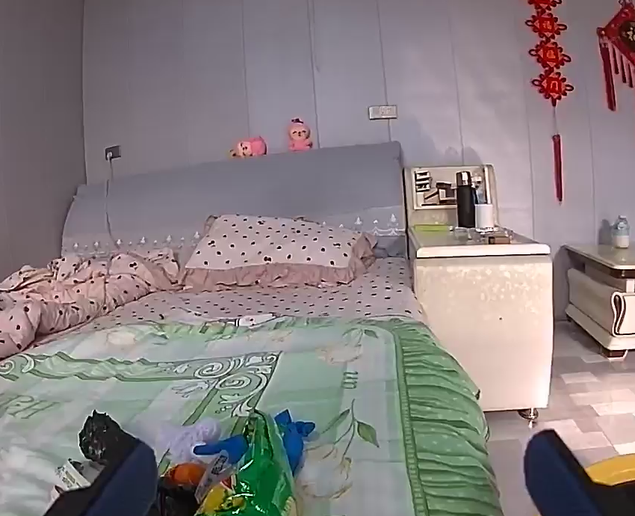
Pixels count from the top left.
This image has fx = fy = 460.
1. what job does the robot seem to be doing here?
clearing clutter off the bed
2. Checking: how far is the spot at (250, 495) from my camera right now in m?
0.32
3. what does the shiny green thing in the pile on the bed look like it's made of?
it looks like it's made of thin, crinkly plastic.
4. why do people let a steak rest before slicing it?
resting helps the meat hold on to its juices so it stays moist when you cut it.
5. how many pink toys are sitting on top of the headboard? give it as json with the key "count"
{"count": 2}
